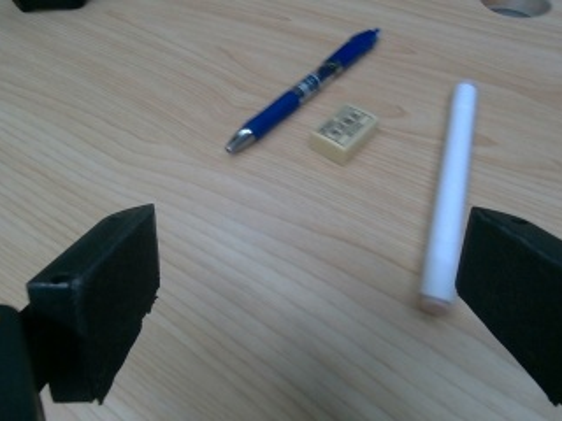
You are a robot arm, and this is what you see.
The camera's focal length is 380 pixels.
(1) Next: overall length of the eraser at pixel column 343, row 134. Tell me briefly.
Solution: About 0.033 meters.
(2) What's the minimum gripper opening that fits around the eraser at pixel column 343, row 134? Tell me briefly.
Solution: I'd estimate 0.022 meters.
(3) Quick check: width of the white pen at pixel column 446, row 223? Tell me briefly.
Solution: About 0.013 meters, judging by the image.
